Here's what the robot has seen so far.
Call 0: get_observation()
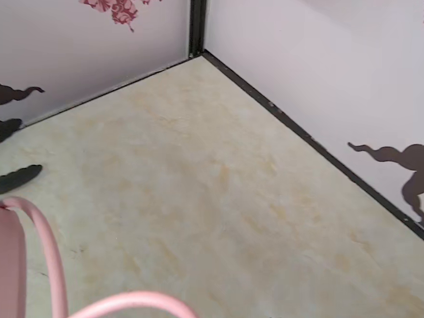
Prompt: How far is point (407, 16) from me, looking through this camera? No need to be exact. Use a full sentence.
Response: The z-distance from the camera to point (407, 16) is 0.49 metres.

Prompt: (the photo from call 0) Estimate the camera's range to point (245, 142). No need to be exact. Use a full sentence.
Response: Point (245, 142) has a depth from the camera of 0.66 metres.

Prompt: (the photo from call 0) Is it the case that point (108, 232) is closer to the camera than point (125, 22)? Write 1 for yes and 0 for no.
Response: 1

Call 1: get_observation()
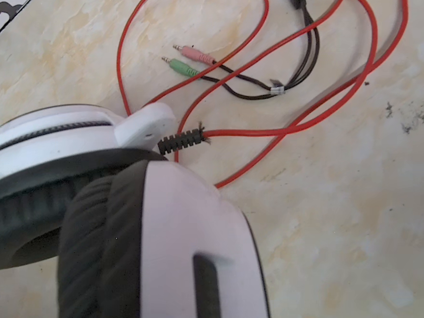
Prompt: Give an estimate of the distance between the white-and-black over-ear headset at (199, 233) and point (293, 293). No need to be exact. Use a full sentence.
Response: In the real scene, the white-and-black over-ear headset at (199, 233) and point (293, 293) are separated by 0.16 metres, point to point.

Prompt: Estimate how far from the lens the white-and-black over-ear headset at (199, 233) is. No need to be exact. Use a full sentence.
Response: Looking through the camera, the white-and-black over-ear headset at (199, 233) is about 0.08 metres away.

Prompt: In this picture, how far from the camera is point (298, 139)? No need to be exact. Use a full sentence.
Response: Point (298, 139) appears at a camera distance of 0.23 metres.

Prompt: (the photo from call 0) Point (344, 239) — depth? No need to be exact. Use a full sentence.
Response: Point (344, 239) sits 0.54 metres from the camera.

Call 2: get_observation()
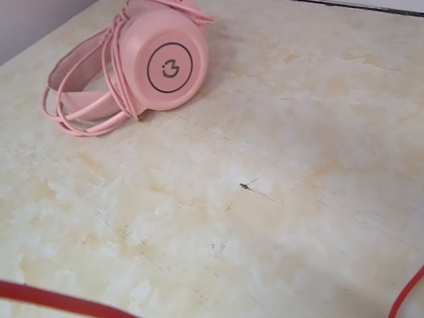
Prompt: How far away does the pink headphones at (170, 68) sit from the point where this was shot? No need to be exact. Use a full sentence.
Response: The camera sees the pink headphones at (170, 68) at a depth of 0.34 metres.

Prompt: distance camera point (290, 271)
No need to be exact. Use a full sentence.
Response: The camera is separated from point (290, 271) by 0.23 metres.

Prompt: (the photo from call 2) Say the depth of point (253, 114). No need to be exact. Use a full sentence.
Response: The camera sees point (253, 114) at a depth of 0.35 metres.

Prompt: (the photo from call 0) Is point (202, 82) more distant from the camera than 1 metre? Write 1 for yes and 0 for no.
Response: 0

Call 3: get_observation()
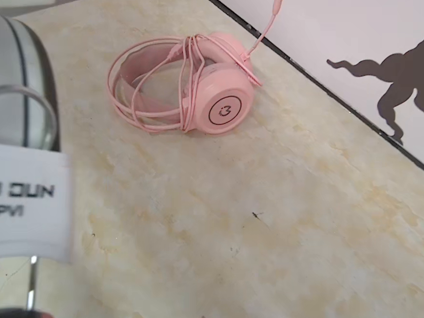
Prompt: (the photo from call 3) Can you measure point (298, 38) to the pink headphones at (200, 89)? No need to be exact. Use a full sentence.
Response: Measured point to point, point (298, 38) and the pink headphones at (200, 89) are 0.33 metres apart.

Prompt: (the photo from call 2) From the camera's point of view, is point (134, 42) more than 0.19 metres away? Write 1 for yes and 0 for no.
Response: 1

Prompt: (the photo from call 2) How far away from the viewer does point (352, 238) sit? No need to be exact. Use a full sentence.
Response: The z-distance from the camera to point (352, 238) is 0.24 metres.

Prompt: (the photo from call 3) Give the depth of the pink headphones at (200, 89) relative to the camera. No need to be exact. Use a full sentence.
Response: The depth at the pink headphones at (200, 89) is 0.44 metres.

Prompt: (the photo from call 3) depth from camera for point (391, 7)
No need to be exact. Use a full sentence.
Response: Point (391, 7) has a depth from the camera of 0.53 metres.

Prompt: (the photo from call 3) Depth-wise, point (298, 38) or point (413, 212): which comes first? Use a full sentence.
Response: In the depth comparison of point (298, 38) and point (413, 212), the closer one is point (413, 212).

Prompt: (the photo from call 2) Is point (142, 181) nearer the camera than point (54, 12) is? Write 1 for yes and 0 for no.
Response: 1

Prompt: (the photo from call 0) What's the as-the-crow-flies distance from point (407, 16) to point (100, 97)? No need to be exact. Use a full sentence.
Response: Point (407, 16) and point (100, 97) sit about 0.58 metres from each other.

